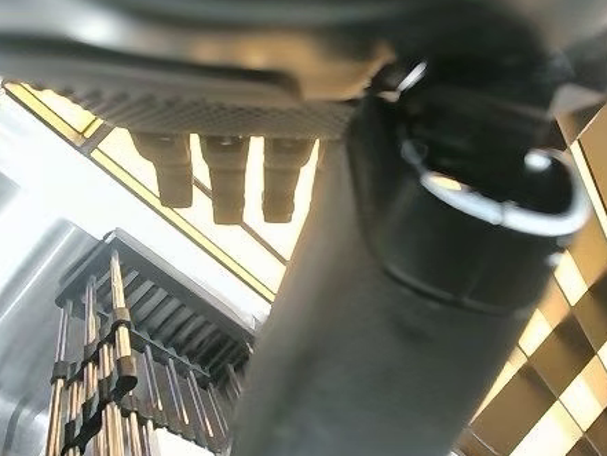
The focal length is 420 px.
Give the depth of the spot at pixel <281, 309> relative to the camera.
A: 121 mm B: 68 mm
B: 68 mm
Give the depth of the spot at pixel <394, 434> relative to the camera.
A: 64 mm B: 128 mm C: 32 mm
A: 64 mm
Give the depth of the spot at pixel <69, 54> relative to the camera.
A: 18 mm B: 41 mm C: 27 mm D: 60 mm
D: 60 mm
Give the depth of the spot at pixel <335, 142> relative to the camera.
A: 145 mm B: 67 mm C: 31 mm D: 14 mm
B: 67 mm
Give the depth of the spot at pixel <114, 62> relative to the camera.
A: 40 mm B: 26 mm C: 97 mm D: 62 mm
D: 62 mm
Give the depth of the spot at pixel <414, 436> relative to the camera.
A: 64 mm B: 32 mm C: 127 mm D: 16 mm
A: 64 mm
